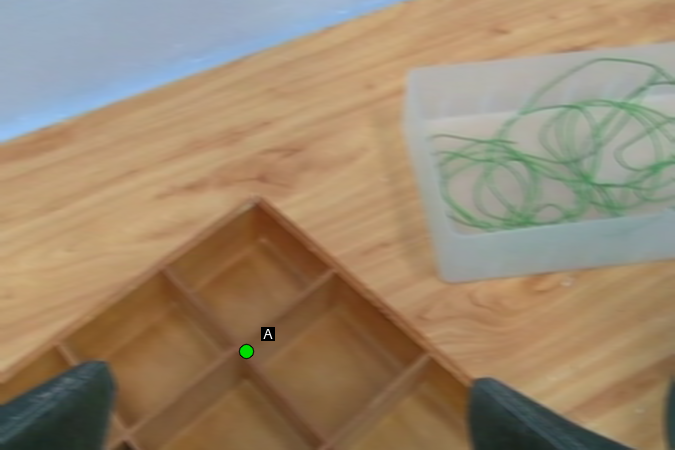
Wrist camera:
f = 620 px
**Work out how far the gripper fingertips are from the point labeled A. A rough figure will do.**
approx. 25 cm

